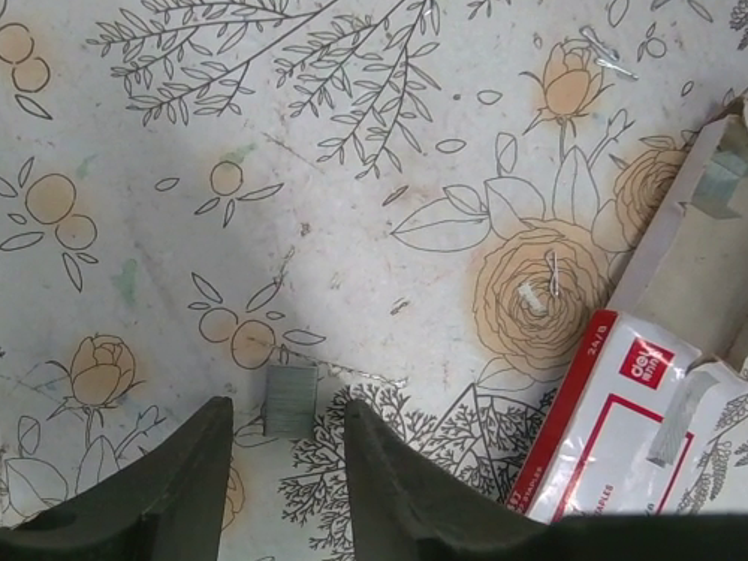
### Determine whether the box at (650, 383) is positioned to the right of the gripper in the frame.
Yes.

